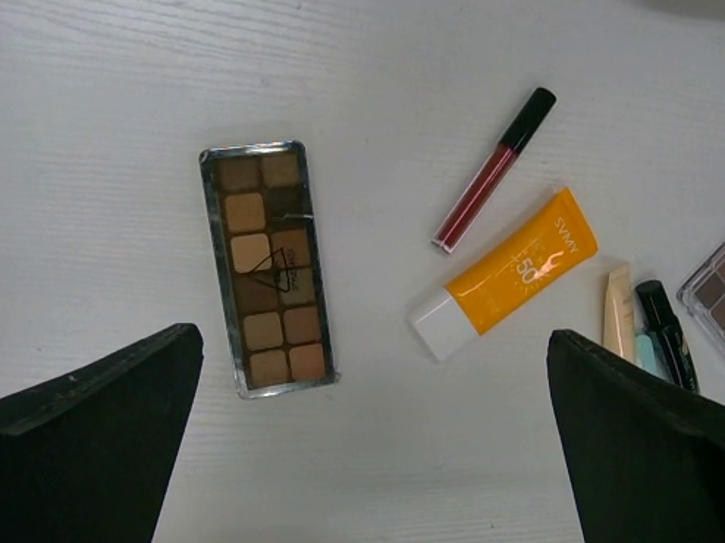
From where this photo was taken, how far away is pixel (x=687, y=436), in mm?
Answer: Somewhere near 77 mm.
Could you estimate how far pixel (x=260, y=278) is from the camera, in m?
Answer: Close to 0.301 m.
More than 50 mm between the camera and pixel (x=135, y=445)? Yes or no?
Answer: Yes
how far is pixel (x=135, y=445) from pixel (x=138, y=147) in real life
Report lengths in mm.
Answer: I get 205 mm.
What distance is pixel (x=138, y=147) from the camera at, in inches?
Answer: Roughly 11.2 in.
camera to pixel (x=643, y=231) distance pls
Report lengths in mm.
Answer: Roughly 339 mm from the viewpoint.
